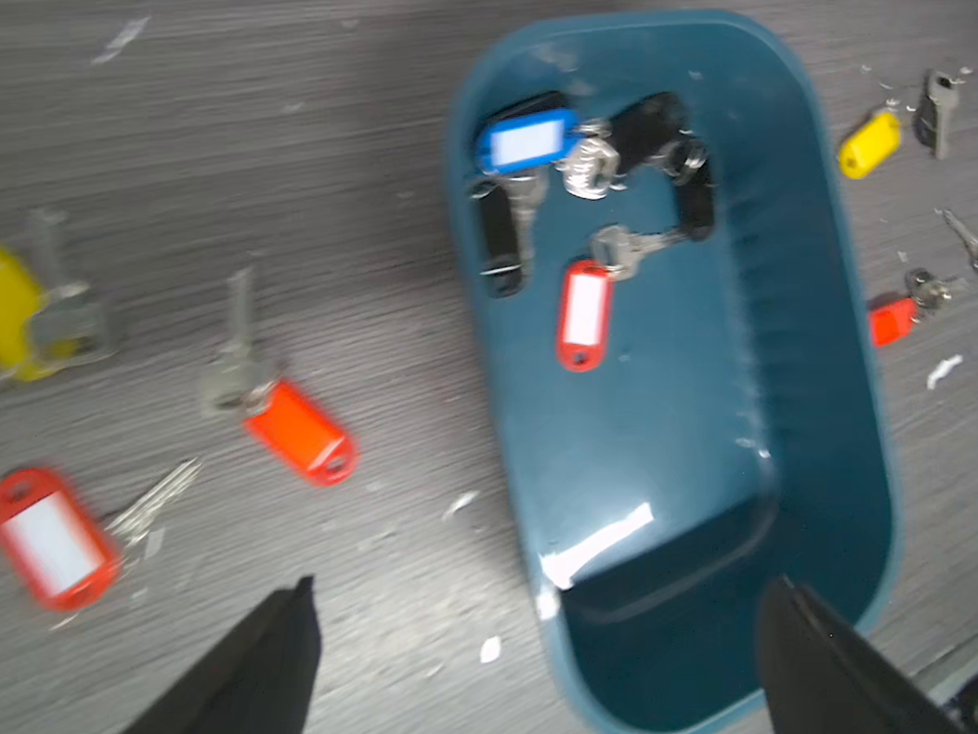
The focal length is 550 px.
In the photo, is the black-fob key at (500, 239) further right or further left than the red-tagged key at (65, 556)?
right
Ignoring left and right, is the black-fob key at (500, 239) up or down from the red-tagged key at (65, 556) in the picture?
up
